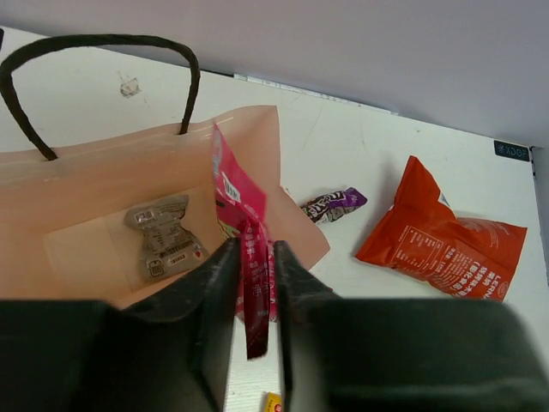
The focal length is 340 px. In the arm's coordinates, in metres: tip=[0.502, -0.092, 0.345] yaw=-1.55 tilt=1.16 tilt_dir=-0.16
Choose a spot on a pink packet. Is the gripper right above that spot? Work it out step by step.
Pink packet: at (241, 202)
Going straight down, the gripper lands at: (255, 247)
Offset right in the picture ~ -0.008 m
Offset up in the picture ~ 0.019 m
Picture right, in the arm's axes = (cos(yaw), sin(yaw)) = (cos(-1.55), sin(-1.55)) = (0.021, -1.000)
Picture up, in the arm's axes = (-sin(yaw), cos(yaw)) = (1.000, 0.021)
Move = offset right * picture right + offset up * picture up = -0.008 * (0.021, -1.000) + 0.019 * (1.000, 0.021) = (0.019, 0.008) m
New position = tip + move = (0.502, -0.092) + (0.019, 0.008) = (0.521, -0.084) m
Distance to move = sqrt(0.019**2 + 0.008**2) = 0.021 m
Lined up (within 0.02 m)? 0.021 >= 0.02, so no
